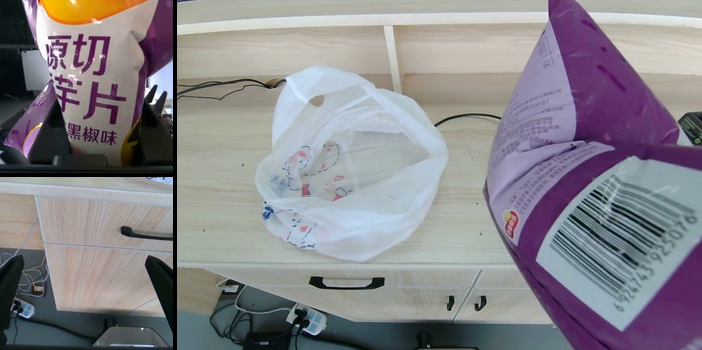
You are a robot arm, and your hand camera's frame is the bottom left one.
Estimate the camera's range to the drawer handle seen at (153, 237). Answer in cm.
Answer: Estimated at 29.8 cm.
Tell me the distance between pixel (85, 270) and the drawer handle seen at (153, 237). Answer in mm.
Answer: Somewhere around 208 mm.
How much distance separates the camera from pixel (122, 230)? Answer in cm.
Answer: It's 29.3 cm away.
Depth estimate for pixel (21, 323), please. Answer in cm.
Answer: 85.9 cm.
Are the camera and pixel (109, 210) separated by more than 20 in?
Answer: No
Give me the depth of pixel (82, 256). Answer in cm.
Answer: That's 38.4 cm.
